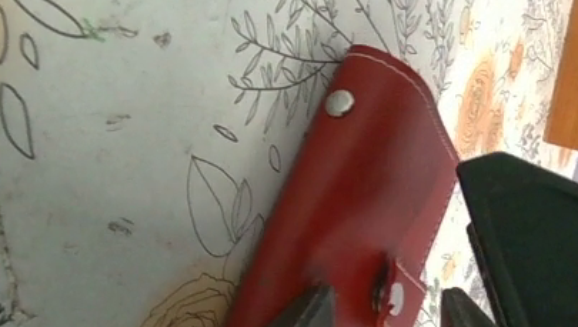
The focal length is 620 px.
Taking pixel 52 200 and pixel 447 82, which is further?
pixel 447 82

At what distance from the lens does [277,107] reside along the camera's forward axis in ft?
0.446

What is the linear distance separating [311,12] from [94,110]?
58 mm

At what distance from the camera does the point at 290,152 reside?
144mm

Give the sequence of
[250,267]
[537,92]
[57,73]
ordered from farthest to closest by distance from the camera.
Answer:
[537,92], [250,267], [57,73]

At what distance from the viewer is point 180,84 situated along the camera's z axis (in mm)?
111

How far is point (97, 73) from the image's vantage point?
97 millimetres

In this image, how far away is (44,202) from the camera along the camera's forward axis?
0.308ft

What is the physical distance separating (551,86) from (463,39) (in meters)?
0.192

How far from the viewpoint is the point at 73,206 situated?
0.322 feet

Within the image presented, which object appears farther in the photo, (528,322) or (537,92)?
(537,92)

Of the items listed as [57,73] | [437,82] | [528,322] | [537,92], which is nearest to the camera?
[57,73]

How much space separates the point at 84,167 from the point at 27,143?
1.0 cm

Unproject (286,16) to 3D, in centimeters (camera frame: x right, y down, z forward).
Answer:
(0.0, -3.0, 13.1)

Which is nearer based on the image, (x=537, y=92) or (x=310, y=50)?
(x=310, y=50)

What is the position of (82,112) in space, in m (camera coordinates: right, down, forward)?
(-0.029, -0.007, 0.096)

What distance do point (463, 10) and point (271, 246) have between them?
12.3 cm

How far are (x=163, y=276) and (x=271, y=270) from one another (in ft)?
0.093

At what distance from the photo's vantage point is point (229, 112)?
0.404ft

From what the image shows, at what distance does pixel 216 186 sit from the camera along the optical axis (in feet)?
0.410

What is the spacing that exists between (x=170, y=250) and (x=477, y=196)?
0.223ft

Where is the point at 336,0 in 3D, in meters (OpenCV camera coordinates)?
(0.011, -0.037, 0.145)

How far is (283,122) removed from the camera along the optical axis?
138mm
